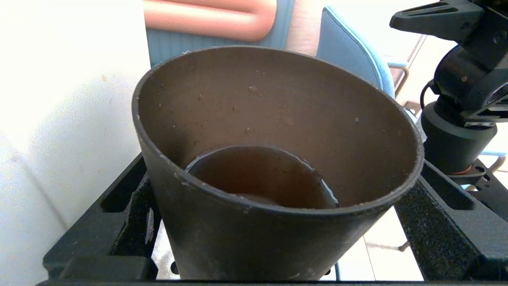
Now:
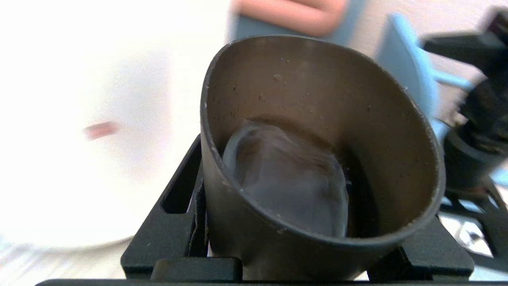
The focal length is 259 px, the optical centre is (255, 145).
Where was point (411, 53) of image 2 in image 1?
[358, 40]
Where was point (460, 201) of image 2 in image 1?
[459, 187]
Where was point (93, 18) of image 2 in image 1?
out of view
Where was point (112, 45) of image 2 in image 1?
out of view
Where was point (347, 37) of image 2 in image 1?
[285, 37]
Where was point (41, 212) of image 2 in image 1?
out of view
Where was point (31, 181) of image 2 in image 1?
out of view
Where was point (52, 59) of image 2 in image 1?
out of view
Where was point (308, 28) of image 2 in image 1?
[246, 34]
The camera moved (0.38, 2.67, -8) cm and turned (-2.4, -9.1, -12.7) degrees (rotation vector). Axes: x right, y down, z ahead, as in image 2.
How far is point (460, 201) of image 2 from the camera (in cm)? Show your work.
Match in image 1: (459, 187)
Lens distortion: small
Without the rotation = (459, 187) rotated by (2.4, 9.1, 12.7) degrees = (517, 236)
Disparity in x = 517 − 460 = 57 px
Pixels from centre = 517 − 255 = 262 px
Depth = (focal length × move right − pixels from centre × move ahead) ÷ disparity = (259 × 0.38 − 262 × (-8)) ÷ 57 = (98.42 − (-2096)) ÷ 57 = 2194.42 ÷ 57 = 38.5 cm
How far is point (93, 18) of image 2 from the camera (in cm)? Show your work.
Match in image 1: out of view, so can't triangulate
Depth by eye ≈ 9.7 cm
